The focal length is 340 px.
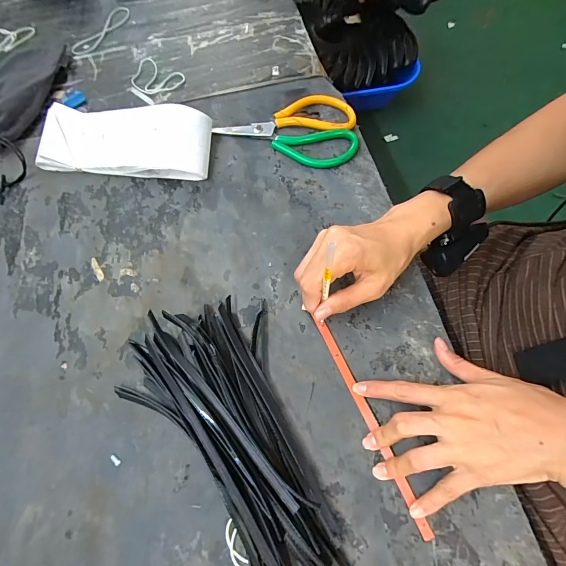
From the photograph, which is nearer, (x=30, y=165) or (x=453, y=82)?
(x=30, y=165)

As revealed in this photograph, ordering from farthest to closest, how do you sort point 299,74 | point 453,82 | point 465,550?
point 453,82, point 299,74, point 465,550

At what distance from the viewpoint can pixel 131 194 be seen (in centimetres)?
41.1

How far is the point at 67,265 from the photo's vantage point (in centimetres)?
37.8

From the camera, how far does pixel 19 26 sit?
1.777ft

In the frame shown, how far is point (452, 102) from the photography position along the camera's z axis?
135.2cm

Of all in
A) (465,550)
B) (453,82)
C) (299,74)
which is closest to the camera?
(465,550)

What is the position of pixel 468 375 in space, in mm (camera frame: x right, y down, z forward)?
(163, 82, 299)

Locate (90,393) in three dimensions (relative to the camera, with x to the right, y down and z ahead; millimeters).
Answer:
(-186, 106, 327)

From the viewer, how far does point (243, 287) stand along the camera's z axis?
1.187ft

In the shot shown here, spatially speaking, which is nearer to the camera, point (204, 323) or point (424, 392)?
point (424, 392)

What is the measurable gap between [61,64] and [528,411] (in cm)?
67.0

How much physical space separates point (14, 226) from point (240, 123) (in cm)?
29.7

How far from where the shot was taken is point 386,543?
27.3cm

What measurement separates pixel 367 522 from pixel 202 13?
679 millimetres

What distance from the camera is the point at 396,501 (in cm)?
28.3

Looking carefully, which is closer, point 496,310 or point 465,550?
point 465,550

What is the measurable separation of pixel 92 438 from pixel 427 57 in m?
1.627

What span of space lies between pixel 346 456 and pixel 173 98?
1.525 feet

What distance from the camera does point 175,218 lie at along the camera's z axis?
1.306ft

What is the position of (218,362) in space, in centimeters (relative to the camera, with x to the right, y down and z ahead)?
(-6.1, 7.5, 31.9)

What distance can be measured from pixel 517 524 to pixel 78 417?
390 millimetres

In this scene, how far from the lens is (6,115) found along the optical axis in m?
0.407
